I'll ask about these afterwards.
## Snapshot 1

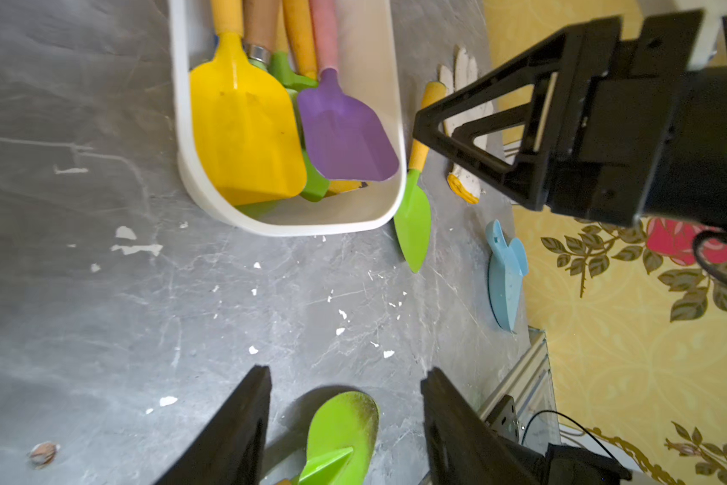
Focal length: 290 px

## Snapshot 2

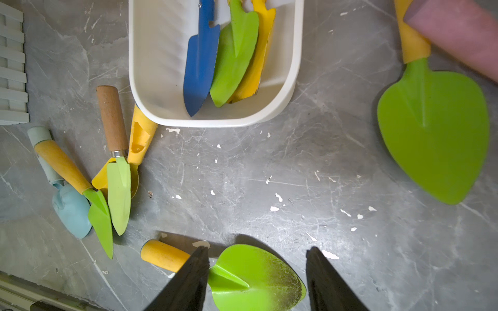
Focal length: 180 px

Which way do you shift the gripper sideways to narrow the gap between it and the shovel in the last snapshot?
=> Right.
